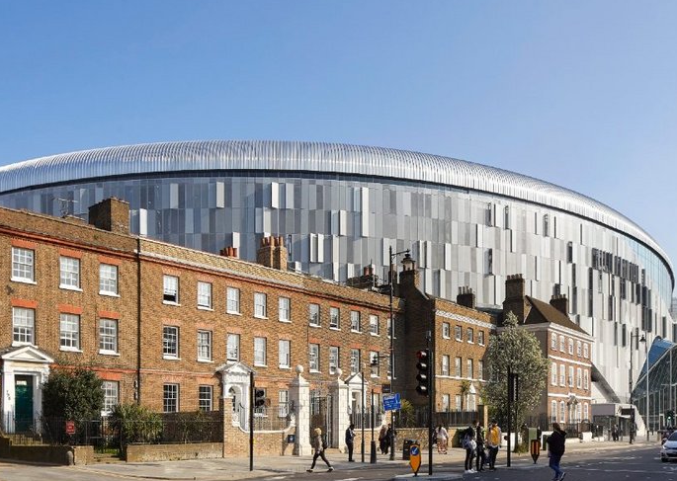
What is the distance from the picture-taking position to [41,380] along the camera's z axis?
41.0 m

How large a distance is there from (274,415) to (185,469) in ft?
46.8

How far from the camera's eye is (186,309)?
160 ft

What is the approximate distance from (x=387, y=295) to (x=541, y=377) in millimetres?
12852

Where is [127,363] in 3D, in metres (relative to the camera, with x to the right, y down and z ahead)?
(-10.02, 5.89, 45.33)

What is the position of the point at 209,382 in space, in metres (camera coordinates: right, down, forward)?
(-6.82, 7.50, 49.99)

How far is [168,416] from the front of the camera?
43378 mm

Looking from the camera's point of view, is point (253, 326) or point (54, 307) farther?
point (253, 326)

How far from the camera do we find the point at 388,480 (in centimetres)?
3130

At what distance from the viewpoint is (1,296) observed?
1573 inches

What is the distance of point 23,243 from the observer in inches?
1621

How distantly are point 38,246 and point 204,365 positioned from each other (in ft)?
38.9

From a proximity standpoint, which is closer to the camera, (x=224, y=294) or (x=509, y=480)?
(x=509, y=480)

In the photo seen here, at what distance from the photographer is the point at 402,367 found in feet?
228

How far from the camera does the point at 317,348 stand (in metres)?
59.2

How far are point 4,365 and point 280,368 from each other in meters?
19.1

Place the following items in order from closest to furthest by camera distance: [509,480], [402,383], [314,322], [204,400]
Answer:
1. [509,480]
2. [204,400]
3. [314,322]
4. [402,383]

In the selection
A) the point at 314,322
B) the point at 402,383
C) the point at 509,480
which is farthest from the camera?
the point at 402,383

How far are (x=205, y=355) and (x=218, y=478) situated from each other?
17749 mm

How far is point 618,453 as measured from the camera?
5752 centimetres

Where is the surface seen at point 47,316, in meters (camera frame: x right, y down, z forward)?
(-12.76, 3.34, 41.87)

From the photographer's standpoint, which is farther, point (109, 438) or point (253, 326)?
point (253, 326)

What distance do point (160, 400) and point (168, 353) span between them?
240 cm
